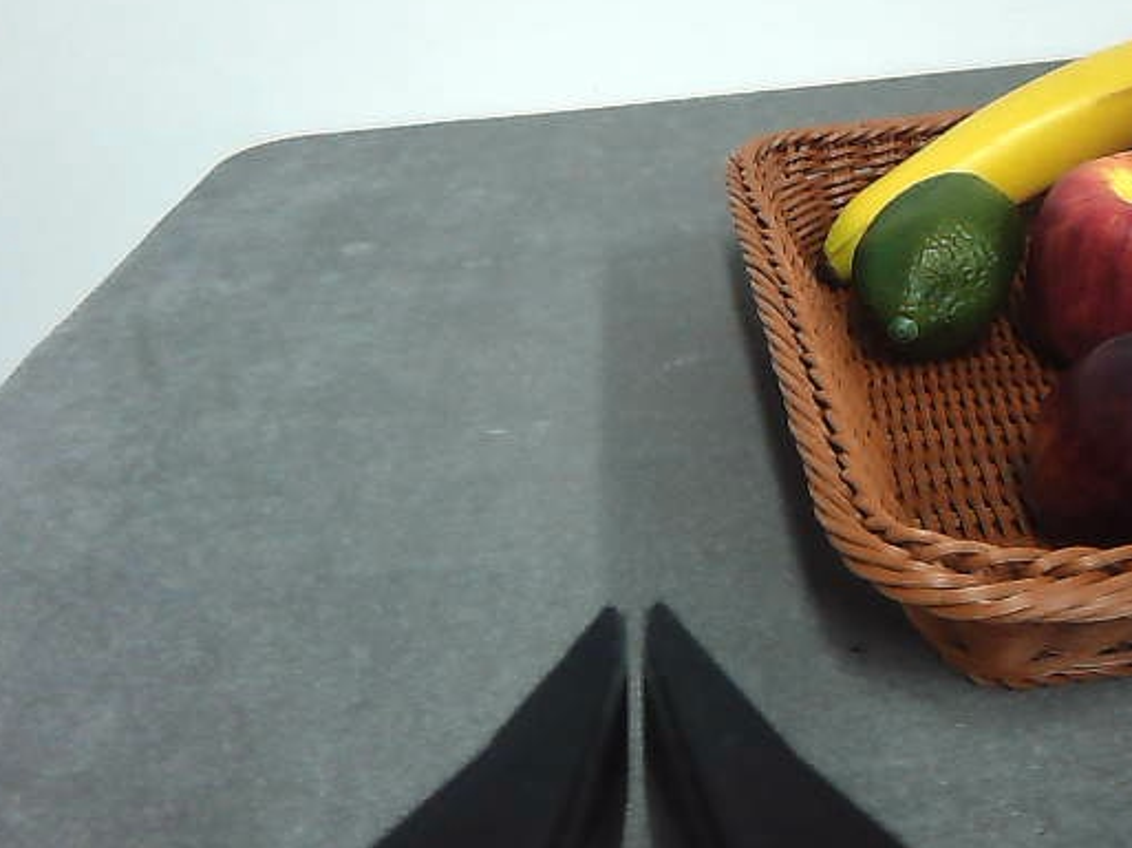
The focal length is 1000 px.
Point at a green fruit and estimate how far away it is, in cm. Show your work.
Pixel: (941, 255)
Edges: (878, 217), (998, 310)
Apparent size = sqrt((998 - 878)^2 + (310 - 217)^2) = 152 px
True size: about 5.3 cm
Distance = focal length * true size / apparent size = 1000 * 5.3 / 152 = 34.9 cm
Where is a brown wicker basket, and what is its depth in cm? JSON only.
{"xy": [912, 449], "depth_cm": 32.7}
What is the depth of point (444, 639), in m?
0.29
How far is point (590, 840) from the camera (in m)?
0.09
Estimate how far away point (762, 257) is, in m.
0.34
